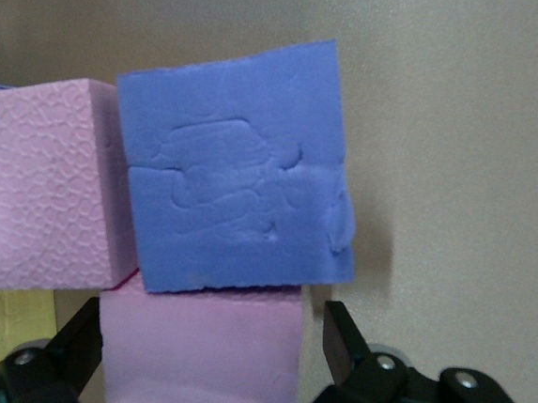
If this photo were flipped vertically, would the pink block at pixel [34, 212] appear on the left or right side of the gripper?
Left
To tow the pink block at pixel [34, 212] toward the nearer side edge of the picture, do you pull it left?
Yes
